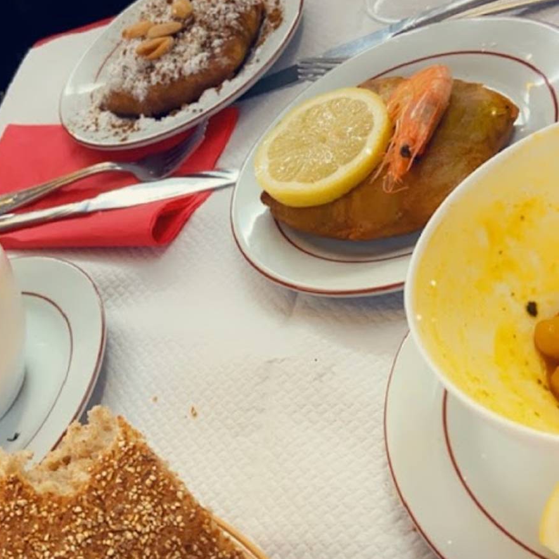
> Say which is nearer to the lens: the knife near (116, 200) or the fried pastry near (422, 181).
The fried pastry.
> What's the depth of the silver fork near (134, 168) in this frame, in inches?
Approx. 39.0 in.
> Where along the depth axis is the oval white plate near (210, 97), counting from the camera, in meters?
Approx. 0.983 m.
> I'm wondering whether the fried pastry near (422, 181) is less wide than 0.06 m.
No.
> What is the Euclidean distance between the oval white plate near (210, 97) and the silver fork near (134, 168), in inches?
Approx. 2.8 in.
